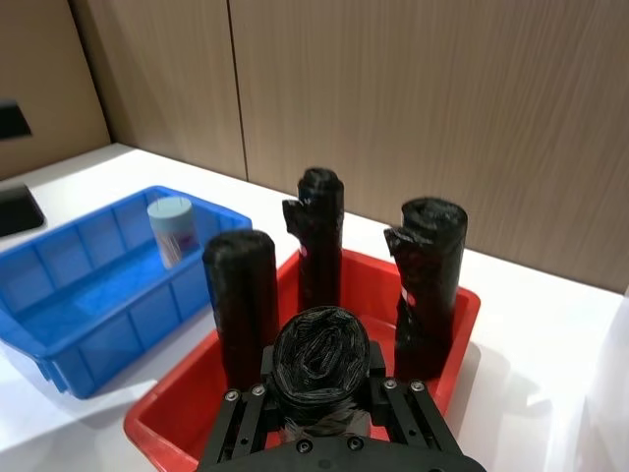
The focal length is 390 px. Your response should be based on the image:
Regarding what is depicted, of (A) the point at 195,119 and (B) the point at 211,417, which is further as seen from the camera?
(A) the point at 195,119

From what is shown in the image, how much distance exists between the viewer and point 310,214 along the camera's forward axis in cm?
32.4

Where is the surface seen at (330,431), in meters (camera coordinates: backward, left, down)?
(-0.137, -0.007, 0.069)

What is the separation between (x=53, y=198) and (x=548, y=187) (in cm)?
72.3

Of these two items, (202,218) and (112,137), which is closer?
(202,218)

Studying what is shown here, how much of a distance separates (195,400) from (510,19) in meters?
0.444

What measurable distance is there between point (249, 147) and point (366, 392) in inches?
21.99

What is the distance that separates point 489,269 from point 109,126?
79.7cm

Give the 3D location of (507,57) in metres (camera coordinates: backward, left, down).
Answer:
(-0.389, -0.198, -0.181)

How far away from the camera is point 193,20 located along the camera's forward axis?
0.579 meters

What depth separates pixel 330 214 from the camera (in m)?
0.325

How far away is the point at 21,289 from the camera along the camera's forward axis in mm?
403

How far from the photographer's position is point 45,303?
0.419 m

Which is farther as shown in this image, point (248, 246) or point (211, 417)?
point (211, 417)

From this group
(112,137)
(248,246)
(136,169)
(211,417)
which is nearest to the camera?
(248,246)

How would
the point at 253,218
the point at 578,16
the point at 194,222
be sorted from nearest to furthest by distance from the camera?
the point at 578,16 → the point at 194,222 → the point at 253,218

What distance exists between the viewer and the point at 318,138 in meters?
0.561

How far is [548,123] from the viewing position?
396 mm

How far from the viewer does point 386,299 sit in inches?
15.03

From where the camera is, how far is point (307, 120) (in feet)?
1.829

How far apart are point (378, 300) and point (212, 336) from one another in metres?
0.170

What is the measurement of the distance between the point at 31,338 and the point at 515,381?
0.405 metres

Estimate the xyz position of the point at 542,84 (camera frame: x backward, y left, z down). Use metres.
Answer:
(-0.384, -0.230, -0.152)
